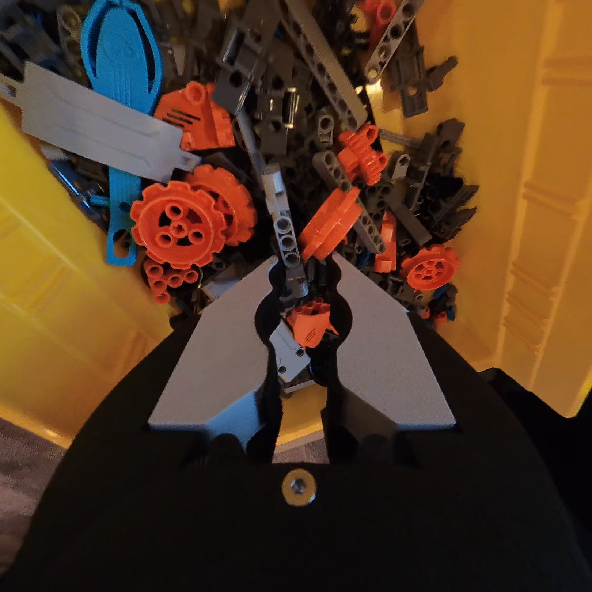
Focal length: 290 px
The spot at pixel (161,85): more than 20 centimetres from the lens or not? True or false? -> false
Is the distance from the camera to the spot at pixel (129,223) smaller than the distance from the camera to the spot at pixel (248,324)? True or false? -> false
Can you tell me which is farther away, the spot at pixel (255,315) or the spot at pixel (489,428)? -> spot at pixel (255,315)
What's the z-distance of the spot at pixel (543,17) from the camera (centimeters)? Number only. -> 9.2
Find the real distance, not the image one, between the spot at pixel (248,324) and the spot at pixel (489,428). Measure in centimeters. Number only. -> 6.6
